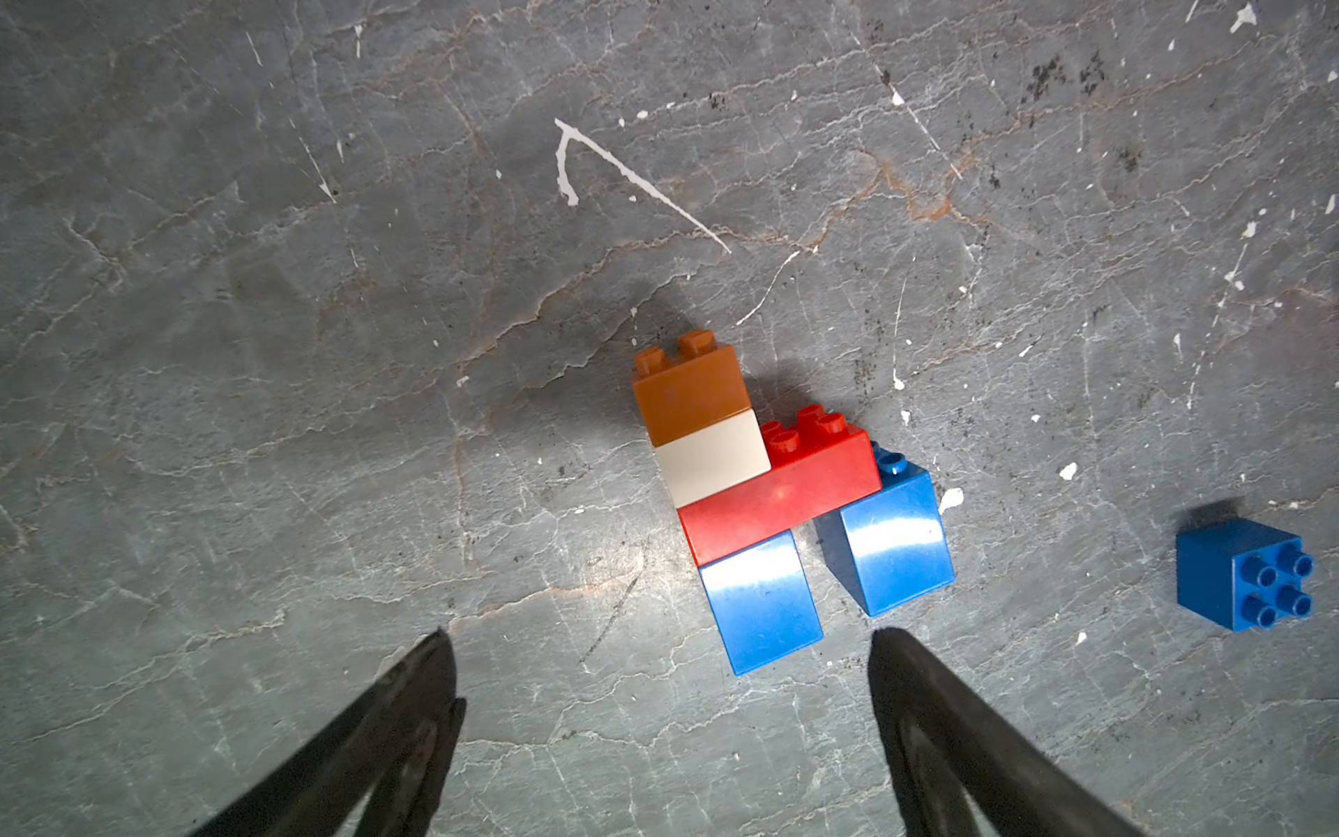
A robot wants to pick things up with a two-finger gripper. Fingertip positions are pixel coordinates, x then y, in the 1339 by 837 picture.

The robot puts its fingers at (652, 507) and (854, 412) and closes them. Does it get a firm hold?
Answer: Yes

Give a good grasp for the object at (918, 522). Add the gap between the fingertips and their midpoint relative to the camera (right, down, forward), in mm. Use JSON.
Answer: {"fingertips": [[656, 511], [892, 413]], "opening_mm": 90, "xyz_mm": [38, 19, 166]}

